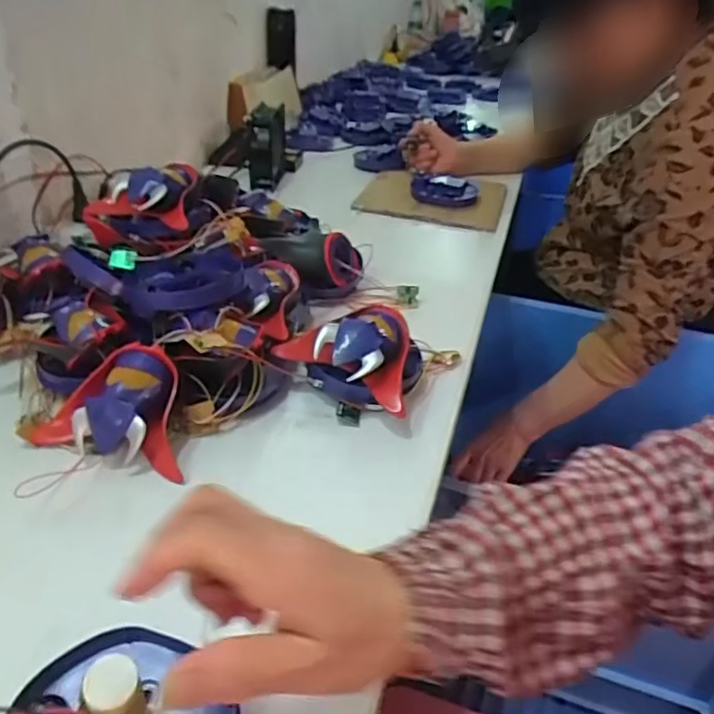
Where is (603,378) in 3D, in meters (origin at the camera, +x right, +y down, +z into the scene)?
(0.335, 0.029, 0.831)

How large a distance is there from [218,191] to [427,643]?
671 mm

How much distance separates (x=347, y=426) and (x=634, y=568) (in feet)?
0.892

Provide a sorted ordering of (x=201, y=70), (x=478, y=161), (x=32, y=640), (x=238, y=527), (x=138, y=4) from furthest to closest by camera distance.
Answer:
(x=478, y=161), (x=201, y=70), (x=138, y=4), (x=32, y=640), (x=238, y=527)

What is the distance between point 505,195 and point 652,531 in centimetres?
77.8

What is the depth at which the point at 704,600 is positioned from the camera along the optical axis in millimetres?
321

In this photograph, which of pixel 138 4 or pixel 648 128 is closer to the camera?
pixel 648 128

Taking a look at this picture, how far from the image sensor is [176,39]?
0.990 meters

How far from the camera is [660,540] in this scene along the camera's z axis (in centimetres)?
30.8

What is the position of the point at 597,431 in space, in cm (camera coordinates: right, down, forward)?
(35.3, 10.9, 89.7)

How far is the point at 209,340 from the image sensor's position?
493mm

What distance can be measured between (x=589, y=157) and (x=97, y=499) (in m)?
0.796

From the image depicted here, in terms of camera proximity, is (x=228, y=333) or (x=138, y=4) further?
(x=138, y=4)

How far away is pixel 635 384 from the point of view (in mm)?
832

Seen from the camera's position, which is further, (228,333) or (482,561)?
(228,333)

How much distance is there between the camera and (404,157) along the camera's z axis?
110.2 centimetres

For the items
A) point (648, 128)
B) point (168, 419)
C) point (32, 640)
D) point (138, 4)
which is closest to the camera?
point (32, 640)

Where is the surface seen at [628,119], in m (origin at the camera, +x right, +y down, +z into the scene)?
(0.376, -0.329, 0.847)

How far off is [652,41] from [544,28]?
257 mm

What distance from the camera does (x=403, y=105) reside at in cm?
153.9

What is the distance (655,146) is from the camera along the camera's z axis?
2.440 feet

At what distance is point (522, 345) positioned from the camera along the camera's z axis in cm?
89.4

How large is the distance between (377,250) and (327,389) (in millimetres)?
447
